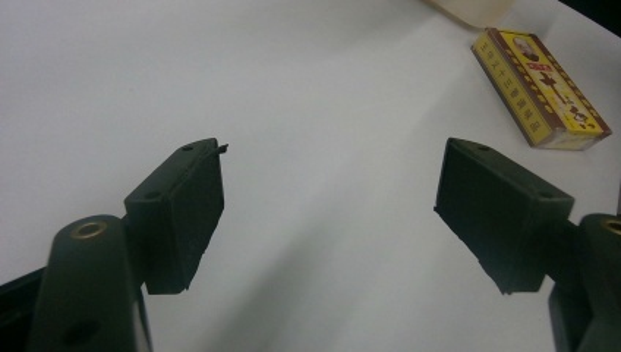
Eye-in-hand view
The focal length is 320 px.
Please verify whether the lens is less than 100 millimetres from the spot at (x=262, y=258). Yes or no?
no
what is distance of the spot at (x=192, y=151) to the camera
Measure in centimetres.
9.7 centimetres
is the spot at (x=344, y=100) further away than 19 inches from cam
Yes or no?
no
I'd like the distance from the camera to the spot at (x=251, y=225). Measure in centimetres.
15.3 centimetres
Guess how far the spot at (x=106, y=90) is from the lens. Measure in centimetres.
17.3 centimetres
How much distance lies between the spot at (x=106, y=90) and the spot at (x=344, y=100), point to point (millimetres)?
143 millimetres
